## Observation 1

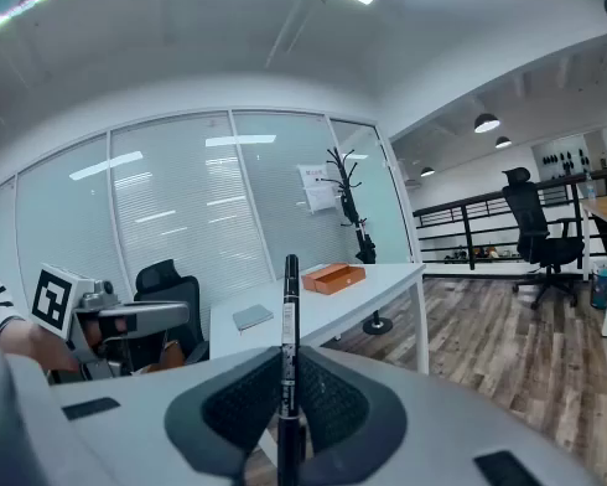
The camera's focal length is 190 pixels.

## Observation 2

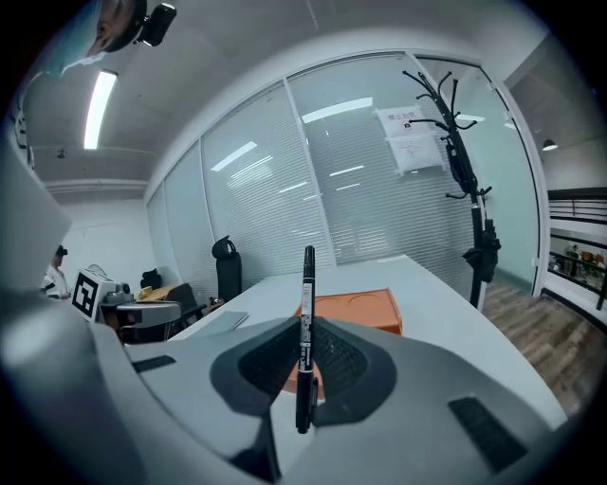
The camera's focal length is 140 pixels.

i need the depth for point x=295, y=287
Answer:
Seen from the camera, point x=295, y=287 lies at a depth of 0.75 meters.
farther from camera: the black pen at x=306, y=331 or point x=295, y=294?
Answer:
Measured from the camera, the farther of the black pen at x=306, y=331 and point x=295, y=294 is point x=295, y=294.
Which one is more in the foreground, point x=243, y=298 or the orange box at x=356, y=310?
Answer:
Point x=243, y=298 and the orange box at x=356, y=310 differ in depth, and the closer of them is the orange box at x=356, y=310.
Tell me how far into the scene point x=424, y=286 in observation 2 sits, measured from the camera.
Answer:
Point x=424, y=286 in observation 2 is at a depth of 0.41 meters.
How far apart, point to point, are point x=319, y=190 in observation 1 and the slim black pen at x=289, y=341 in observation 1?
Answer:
The vector from point x=319, y=190 in observation 1 to the slim black pen at x=289, y=341 in observation 1 has a length of 1.89 meters.
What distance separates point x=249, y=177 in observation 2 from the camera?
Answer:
The depth of point x=249, y=177 in observation 2 is 1.08 meters.
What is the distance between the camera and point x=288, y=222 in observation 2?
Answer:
From the lens, point x=288, y=222 in observation 2 is about 1.03 meters away.
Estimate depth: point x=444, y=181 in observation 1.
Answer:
The picture puts point x=444, y=181 in observation 1 at a depth of 3.52 meters.
